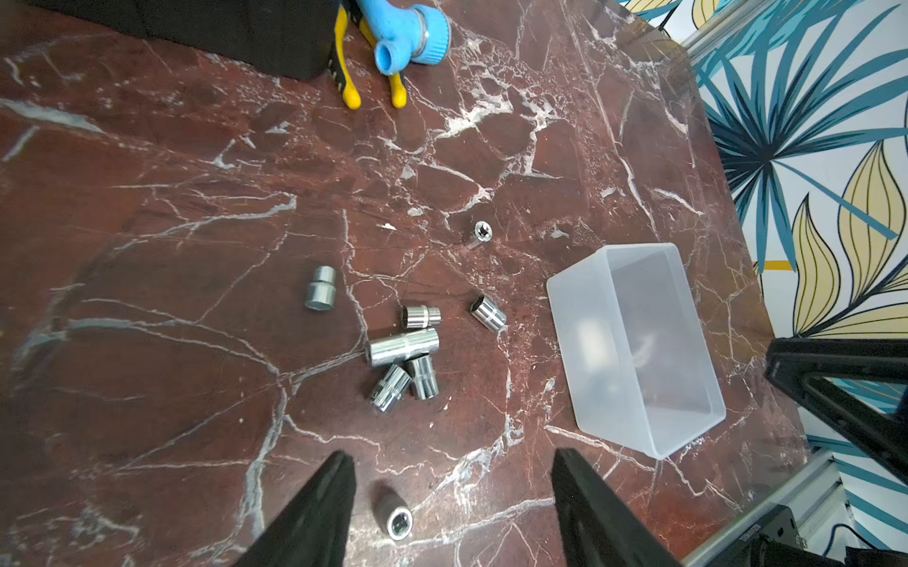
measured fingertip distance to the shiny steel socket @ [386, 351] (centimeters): 11.5
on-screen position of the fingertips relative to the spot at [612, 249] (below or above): below
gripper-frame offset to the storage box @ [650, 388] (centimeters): right: 19.7 / down: 14.2 / forward: 17.4
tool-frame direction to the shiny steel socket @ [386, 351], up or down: down
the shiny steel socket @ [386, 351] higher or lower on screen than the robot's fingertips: higher
